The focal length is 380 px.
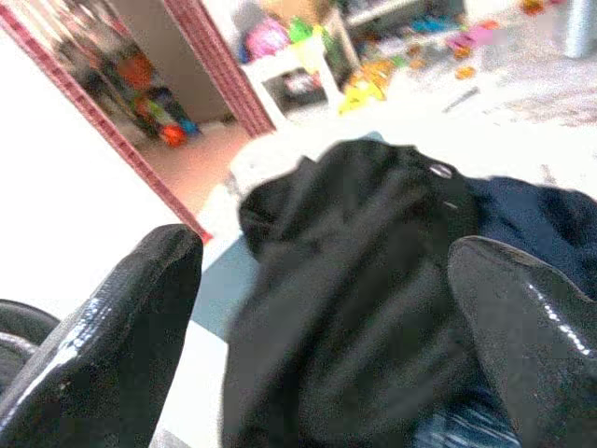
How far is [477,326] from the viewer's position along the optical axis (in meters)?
0.087

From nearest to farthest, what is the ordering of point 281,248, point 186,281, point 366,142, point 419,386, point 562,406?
point 562,406
point 186,281
point 419,386
point 281,248
point 366,142

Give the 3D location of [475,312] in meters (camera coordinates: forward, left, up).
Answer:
(0.088, -0.042, -0.021)

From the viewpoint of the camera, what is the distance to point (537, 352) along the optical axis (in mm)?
65

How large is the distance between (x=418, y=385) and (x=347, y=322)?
0.062 metres

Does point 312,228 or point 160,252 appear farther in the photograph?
point 312,228

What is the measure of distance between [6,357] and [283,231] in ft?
1.094

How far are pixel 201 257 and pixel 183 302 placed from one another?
1.5 cm

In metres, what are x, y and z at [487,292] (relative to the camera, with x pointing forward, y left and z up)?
(0.082, -0.042, -0.015)

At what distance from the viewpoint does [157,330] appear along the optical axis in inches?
2.78

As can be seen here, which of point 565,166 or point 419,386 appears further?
point 565,166

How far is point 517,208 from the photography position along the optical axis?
0.317m

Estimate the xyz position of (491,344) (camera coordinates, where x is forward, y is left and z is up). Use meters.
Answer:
(0.080, -0.041, -0.026)

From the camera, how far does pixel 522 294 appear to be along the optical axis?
0.070m

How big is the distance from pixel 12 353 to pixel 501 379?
498 mm

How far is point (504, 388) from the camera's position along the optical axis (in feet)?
0.246

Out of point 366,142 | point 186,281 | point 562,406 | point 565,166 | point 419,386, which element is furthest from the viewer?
point 565,166

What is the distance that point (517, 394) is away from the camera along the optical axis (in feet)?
0.231

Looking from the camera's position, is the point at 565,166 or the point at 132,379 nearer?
the point at 132,379

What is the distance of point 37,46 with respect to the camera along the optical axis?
1.159 m

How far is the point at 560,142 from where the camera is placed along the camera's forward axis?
3.767ft

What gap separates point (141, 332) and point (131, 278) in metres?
0.010

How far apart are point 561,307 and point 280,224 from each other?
327 millimetres
